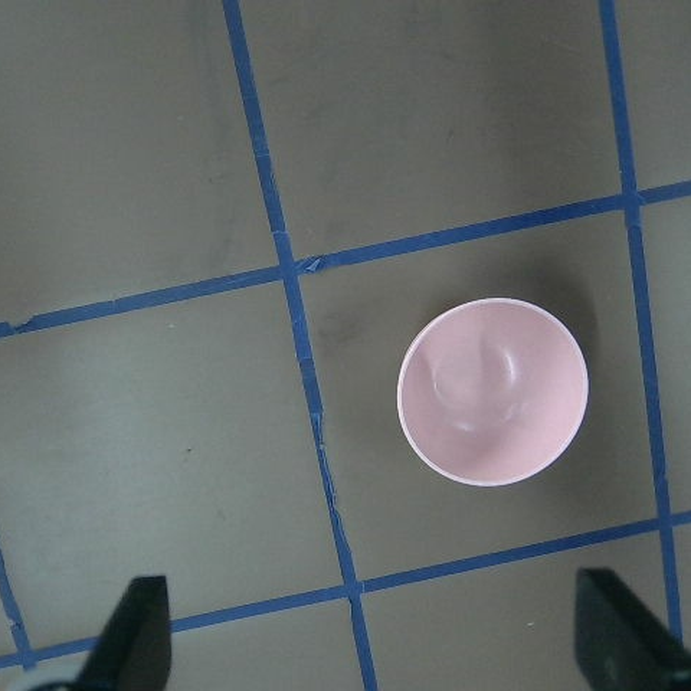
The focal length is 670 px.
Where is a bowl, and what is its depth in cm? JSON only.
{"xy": [494, 390], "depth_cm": 46.3}
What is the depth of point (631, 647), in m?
0.119
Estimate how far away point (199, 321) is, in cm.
45.0
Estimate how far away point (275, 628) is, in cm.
49.2
